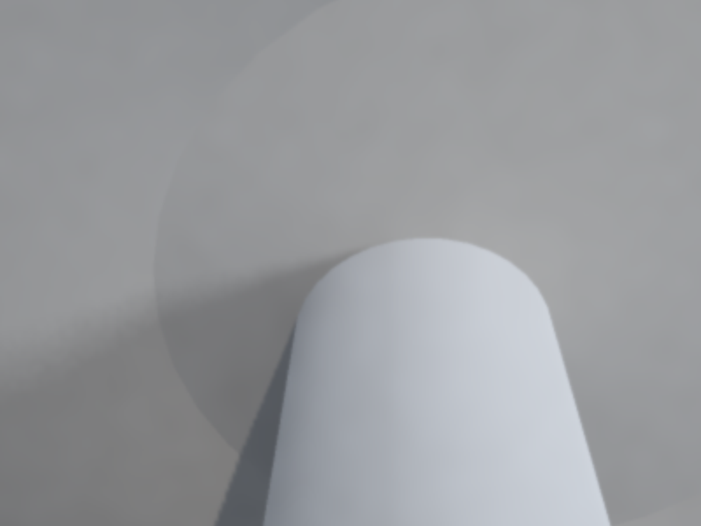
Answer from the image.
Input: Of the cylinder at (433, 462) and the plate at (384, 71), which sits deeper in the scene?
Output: The plate.
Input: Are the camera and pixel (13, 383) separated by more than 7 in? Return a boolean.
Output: False
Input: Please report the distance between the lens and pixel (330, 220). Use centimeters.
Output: About 11.8 cm.
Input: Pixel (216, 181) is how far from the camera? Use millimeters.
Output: About 115 mm.
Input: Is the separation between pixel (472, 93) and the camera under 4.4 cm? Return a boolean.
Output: False
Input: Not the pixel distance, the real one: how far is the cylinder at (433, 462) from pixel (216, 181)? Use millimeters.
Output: About 55 mm.
